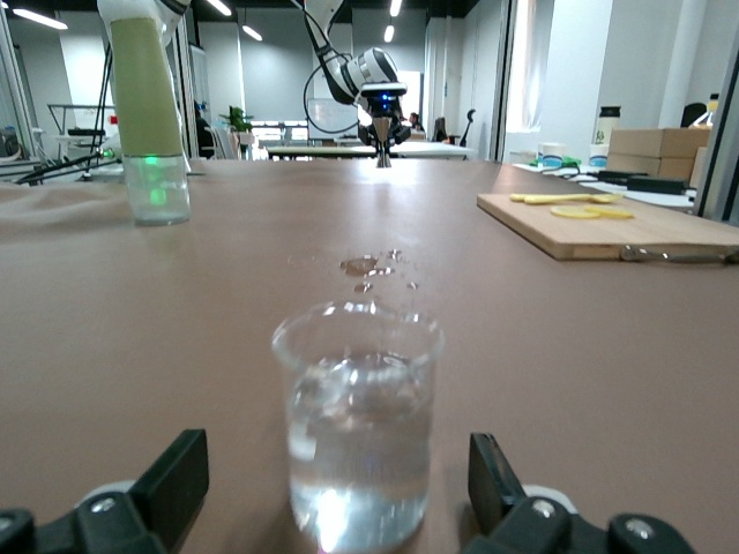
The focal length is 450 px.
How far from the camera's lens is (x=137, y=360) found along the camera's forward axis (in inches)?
9.11

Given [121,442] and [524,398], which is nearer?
[121,442]

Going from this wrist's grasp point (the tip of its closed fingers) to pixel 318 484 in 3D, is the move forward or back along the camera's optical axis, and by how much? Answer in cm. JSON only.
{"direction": "back", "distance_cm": 3.3}

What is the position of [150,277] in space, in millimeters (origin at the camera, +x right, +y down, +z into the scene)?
(-179, -1, 360)

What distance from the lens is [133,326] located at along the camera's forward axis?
27.2 cm

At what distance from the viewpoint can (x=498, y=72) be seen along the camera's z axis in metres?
1.636

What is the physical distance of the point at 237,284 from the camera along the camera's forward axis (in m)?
0.346

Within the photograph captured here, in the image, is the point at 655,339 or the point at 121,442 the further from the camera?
the point at 655,339

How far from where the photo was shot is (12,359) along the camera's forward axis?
0.232 m

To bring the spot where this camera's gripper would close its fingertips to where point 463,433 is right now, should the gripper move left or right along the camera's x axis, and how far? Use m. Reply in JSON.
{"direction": "right", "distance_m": 0.047}

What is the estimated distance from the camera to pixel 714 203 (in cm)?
57.2

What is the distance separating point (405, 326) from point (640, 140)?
116.6 centimetres

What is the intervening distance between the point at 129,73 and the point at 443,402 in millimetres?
521

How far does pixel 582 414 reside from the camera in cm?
19.0

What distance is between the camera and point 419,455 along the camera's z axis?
5.83 inches

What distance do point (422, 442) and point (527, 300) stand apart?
19.3cm

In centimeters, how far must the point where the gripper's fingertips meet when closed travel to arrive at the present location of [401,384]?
3.8

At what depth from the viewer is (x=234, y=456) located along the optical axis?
16.4cm

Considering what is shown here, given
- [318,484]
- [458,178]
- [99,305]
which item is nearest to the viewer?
[318,484]

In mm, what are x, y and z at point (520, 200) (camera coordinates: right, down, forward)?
(215, -114, 648)

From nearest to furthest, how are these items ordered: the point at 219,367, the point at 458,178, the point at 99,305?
the point at 219,367
the point at 99,305
the point at 458,178

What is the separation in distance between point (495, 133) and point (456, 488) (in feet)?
5.682

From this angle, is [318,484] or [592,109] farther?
[592,109]

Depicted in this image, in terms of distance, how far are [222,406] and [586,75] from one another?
3386 mm

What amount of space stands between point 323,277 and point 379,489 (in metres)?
0.246

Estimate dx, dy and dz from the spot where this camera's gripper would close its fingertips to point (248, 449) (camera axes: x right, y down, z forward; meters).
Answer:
(-0.036, 0.005, 0.005)

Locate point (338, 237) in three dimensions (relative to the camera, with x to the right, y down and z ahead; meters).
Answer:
(-0.037, -0.046, 0.498)
